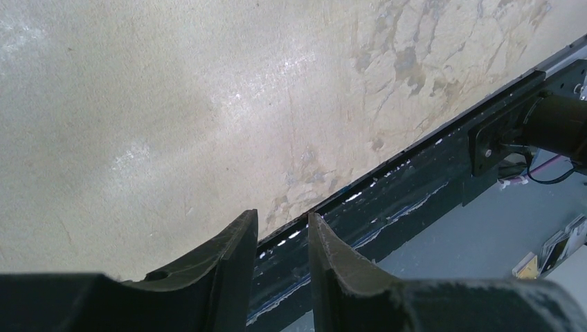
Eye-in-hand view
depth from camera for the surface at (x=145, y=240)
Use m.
about 0.214 meters
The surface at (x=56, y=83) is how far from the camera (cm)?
about 15.4 centimeters
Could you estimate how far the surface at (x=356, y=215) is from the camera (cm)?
about 30.5 centimeters
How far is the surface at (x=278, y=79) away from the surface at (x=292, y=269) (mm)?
about 184 millimeters
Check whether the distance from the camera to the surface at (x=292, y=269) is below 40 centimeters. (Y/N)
Y
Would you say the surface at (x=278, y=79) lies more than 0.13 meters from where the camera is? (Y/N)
Y
